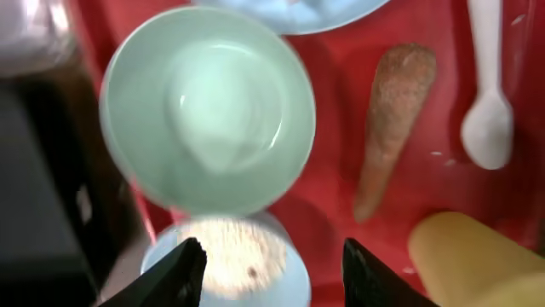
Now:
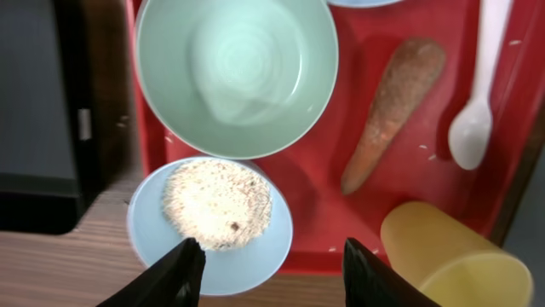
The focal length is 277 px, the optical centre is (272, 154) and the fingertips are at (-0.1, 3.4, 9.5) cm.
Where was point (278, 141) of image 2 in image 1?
[276, 181]
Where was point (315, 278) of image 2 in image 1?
out of view
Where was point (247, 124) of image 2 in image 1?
[242, 170]
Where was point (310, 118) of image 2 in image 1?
[302, 153]
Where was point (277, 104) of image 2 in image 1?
[267, 142]
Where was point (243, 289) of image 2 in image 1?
out of view
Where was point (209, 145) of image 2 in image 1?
[210, 201]
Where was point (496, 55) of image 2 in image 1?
[498, 41]
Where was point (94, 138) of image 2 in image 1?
[97, 214]
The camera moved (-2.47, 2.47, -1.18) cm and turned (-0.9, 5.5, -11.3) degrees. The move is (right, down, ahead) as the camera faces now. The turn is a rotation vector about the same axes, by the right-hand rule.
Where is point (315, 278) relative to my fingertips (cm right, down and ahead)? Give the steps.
Same point in image 1: out of view, so can't triangulate
Depth by eye ≈ 27.7 cm
Right of the camera = (x - centre x) * depth / focal length = (315 - 272) * 27.7 / 277 = 4.3 cm
Down from the camera = (y - centre y) * depth / focal length = (278 - 154) * 27.7 / 277 = 12.4 cm
From the fingertips = (right, down, depth) - fingertips = (4.3, 12.4, 27.7) - (-0.1, 3.4, 9.5) = (4.4, 9.0, 18.2) cm
Between the fingers? no
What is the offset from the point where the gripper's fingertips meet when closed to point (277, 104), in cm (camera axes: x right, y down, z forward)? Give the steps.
Same point in image 1: (267, 142)
Lens distortion: small
With the camera's turn undone = (267, 142) rotated by (0.9, -5.5, 11.3) degrees = (243, 134)
Disparity in x = 243 - 277 = -34 px
Pixels from centre = 243 - 272 = -29 px
Depth = (focal length * move right - pixels from centre * move ahead) / disparity = (277 * (-2.47) - (-29) * (-1.18)) / (-34) = (-684.19 - 34.22) / (-34) = -718.41 / (-34) = 21.1 cm
Right of the camera = (x - centre x) * depth / focal length = (277 - 272) * 21.1 / 277 = 0.4 cm
Down from the camera = (y - centre y) * depth / focal length = (104 - 154) * 21.1 / 277 = -3.8 cm
From the fingertips = (right, down, depth) - fingertips = (0.4, -3.8, 21.1) - (-0.1, 3.4, 9.5) = (0.5, -7.2, 11.6) cm
Between the fingers? no
